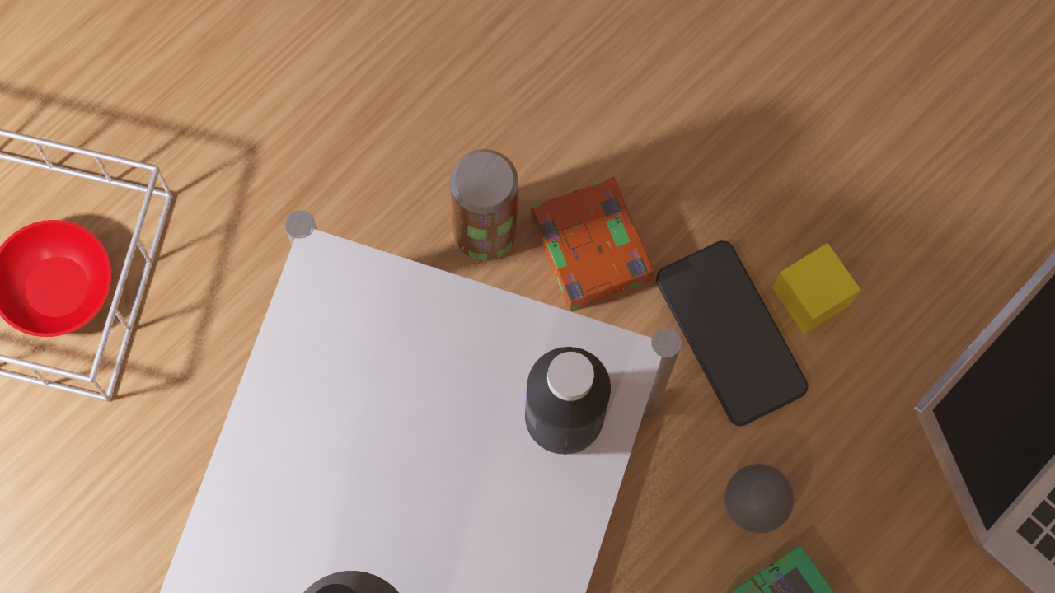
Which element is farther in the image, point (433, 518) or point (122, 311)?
point (122, 311)

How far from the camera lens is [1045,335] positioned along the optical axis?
59.48 inches

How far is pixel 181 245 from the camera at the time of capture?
5.424ft

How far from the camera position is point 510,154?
1.680 meters

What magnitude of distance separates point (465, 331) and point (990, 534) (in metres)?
0.473

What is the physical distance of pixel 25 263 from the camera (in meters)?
1.638

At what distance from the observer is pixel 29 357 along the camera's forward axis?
1.625m

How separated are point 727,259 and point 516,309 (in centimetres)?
28.1

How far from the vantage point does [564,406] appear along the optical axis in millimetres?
1304

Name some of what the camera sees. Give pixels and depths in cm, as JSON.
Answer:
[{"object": "can", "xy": [485, 204], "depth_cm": 152.6}, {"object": "bottle", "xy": [566, 399], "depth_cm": 129.5}]

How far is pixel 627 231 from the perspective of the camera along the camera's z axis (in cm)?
163.5

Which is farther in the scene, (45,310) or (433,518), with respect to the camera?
(45,310)

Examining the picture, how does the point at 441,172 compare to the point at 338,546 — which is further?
the point at 441,172

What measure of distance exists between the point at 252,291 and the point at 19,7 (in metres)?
0.329

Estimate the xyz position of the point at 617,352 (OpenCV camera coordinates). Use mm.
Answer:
(65, 41, 1424)

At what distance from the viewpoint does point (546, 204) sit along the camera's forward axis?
5.380ft

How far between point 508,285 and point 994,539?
444mm

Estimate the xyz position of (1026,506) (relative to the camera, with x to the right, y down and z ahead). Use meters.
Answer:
(0.401, 0.169, 1.593)
